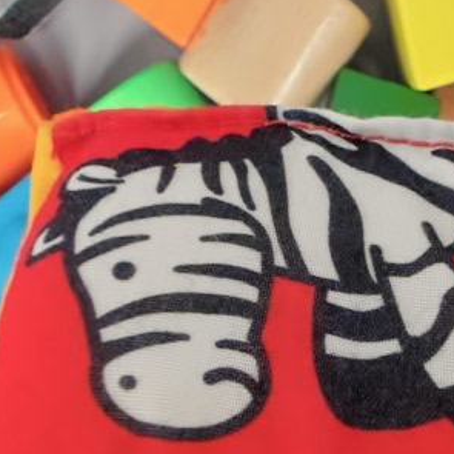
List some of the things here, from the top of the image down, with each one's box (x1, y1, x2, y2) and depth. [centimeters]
- green block: [91, 62, 209, 111]; 22.8 cm
- green block: [332, 68, 440, 117]; 23.5 cm

